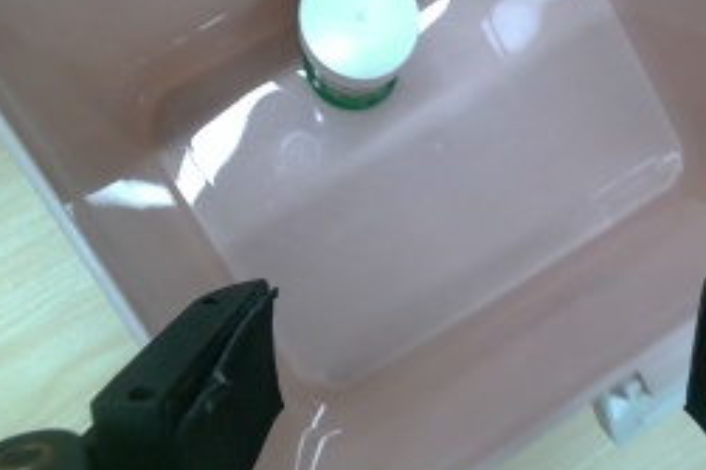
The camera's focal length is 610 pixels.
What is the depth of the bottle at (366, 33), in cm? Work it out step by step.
Physical span ~ 4.0 cm
Edges: (299, 33), (420, 33)
Span in the image = 420 - 299 = 121 px
Depth = focal length * physical span / span in the image = 610 * 4.0 / 121 = 20.2 cm
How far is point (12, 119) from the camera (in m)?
0.125
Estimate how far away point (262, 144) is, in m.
0.250
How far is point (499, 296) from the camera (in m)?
0.271
